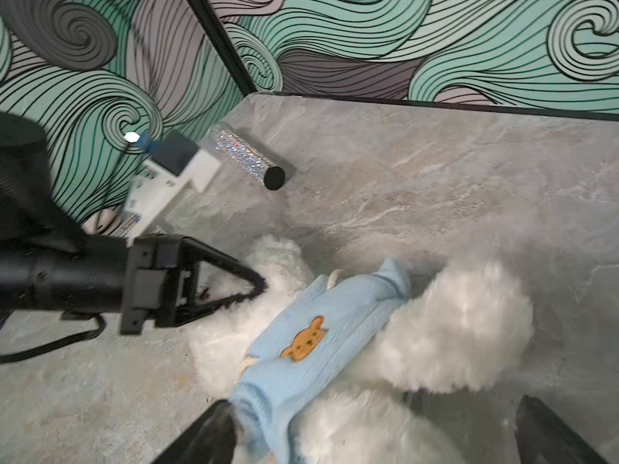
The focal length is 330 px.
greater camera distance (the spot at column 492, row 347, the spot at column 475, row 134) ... The spot at column 475, row 134.
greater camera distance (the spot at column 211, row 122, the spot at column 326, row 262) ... The spot at column 211, row 122.
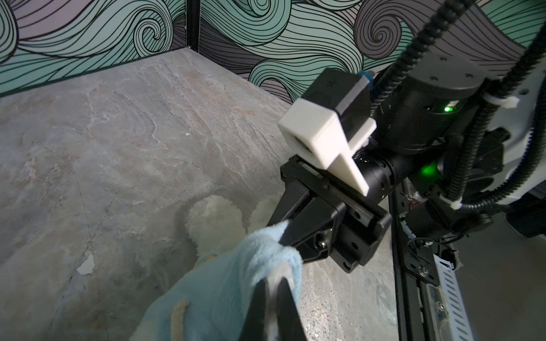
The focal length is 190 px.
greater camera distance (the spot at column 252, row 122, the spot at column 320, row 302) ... The spot at column 252, row 122.
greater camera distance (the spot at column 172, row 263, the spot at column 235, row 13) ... The spot at column 235, row 13.
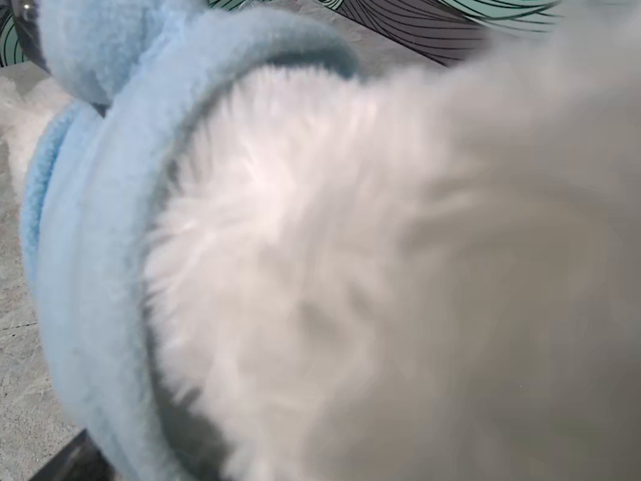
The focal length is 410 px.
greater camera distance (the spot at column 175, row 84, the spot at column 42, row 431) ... The spot at column 42, row 431.
